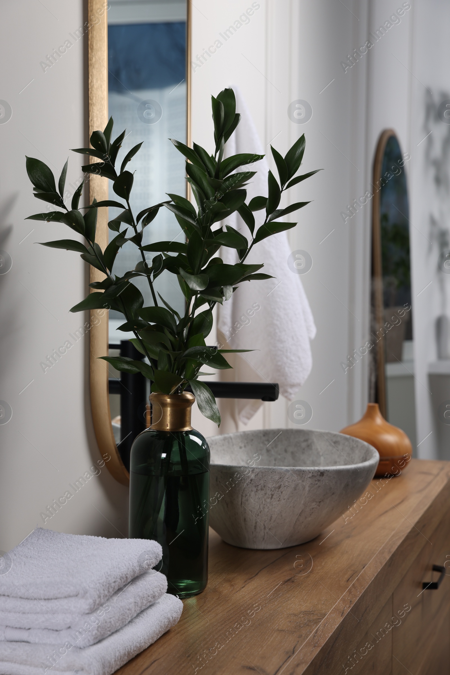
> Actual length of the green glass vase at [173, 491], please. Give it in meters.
approximately 0.27m
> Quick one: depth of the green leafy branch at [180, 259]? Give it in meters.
approximately 1.22m
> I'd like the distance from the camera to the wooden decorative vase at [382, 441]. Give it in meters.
approximately 1.77m
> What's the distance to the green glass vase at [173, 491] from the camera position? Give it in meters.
approximately 1.20m
